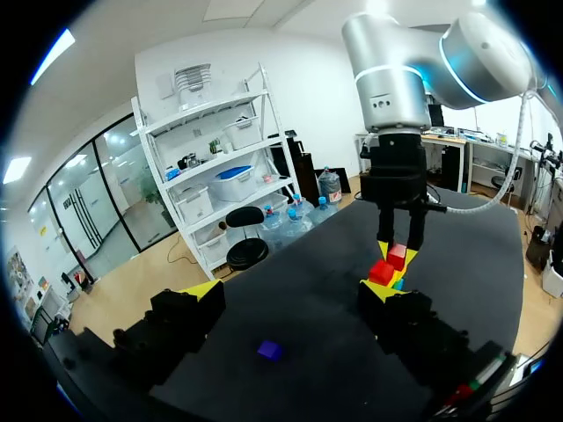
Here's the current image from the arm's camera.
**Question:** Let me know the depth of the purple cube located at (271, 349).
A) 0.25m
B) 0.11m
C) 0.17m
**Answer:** A)

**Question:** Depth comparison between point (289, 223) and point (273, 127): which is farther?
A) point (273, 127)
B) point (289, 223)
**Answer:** A)

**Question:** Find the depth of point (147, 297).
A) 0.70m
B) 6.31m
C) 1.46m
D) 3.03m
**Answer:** C)

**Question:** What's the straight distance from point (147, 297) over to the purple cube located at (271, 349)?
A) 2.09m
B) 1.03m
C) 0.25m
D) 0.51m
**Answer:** A)

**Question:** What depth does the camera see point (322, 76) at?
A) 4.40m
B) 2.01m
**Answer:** B)

